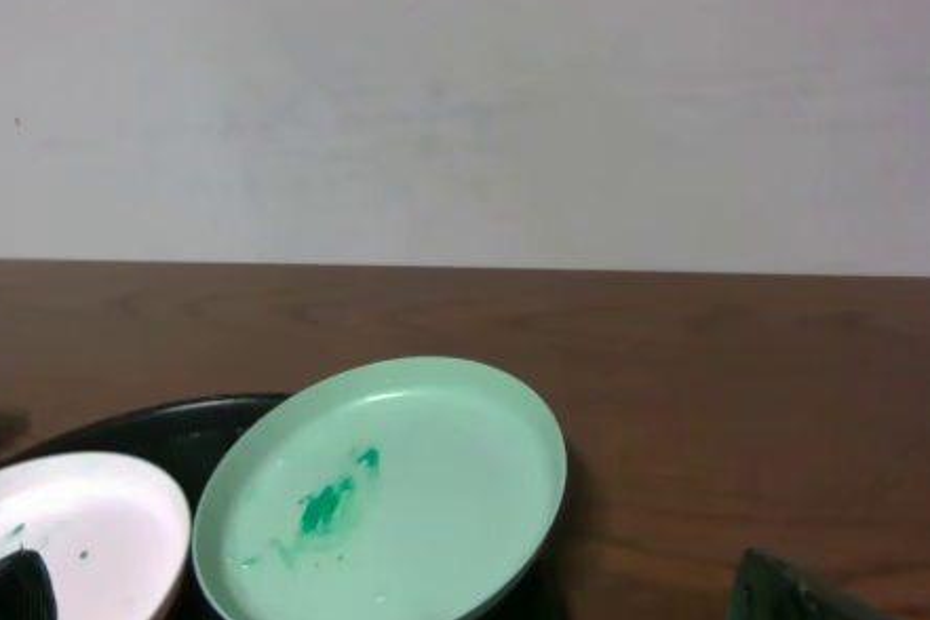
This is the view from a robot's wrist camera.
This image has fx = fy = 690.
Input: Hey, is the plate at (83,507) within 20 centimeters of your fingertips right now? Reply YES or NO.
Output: NO
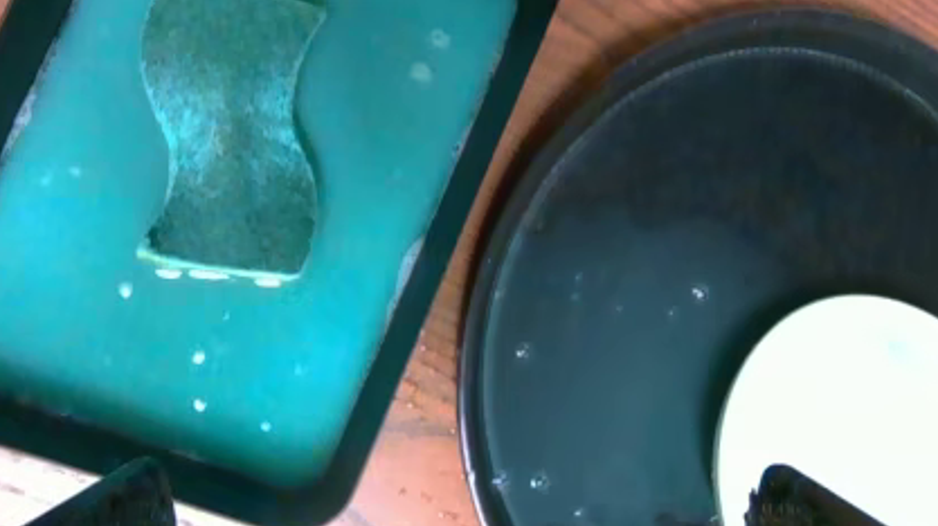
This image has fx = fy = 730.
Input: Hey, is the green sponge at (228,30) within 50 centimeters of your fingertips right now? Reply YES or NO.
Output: YES
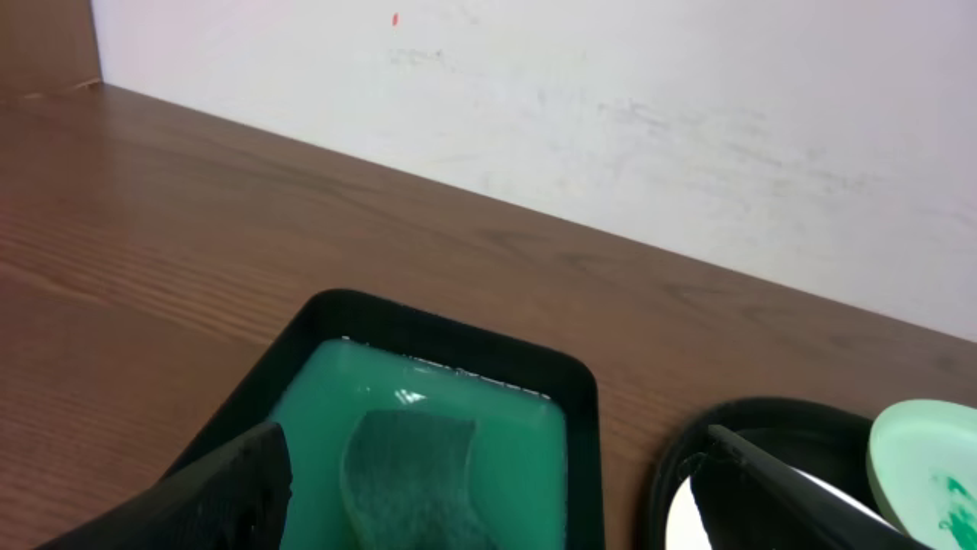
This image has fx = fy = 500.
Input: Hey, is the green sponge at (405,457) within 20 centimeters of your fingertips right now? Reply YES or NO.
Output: YES
